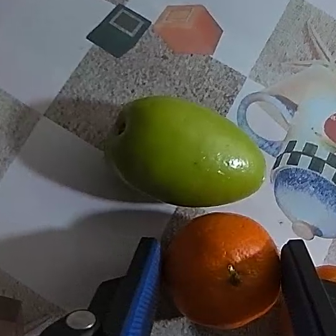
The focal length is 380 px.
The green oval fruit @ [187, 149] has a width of 3.5 cm.
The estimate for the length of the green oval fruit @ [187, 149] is 5.4 cm.
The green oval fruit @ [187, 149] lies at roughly 12.1 cm from the camera.
